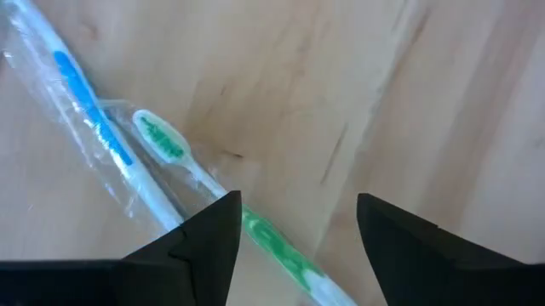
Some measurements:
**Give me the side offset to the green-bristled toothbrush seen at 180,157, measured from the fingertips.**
5.8 cm left.

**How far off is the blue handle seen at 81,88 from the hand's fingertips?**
11.2 cm.

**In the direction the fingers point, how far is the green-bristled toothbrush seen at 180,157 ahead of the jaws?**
3.4 cm.

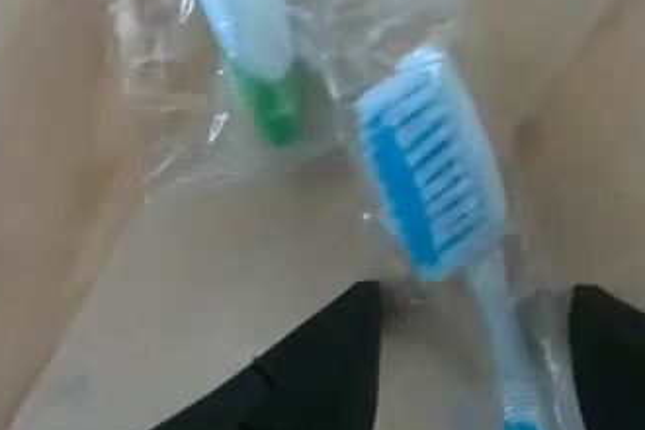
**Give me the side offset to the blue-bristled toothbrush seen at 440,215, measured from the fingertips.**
0.6 cm left.

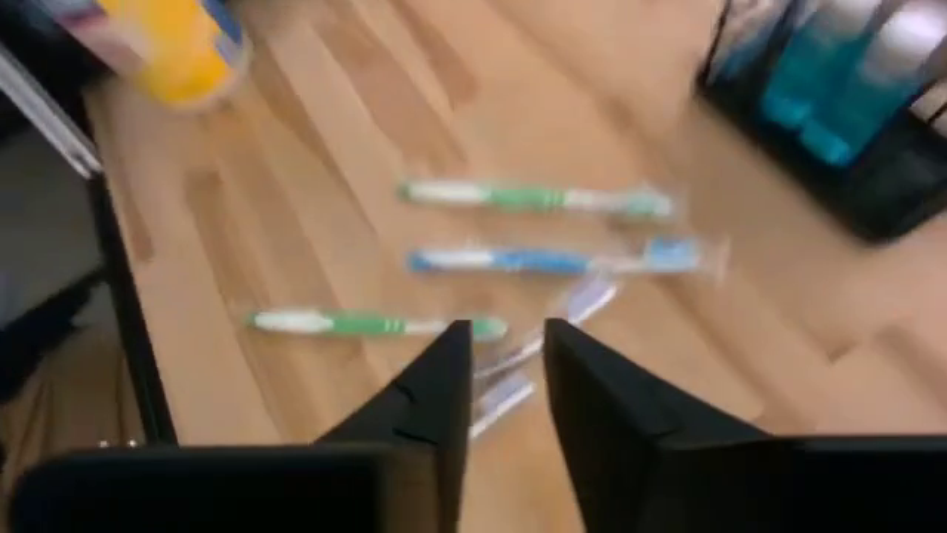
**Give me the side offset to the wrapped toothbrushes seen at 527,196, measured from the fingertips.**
2.7 cm right.

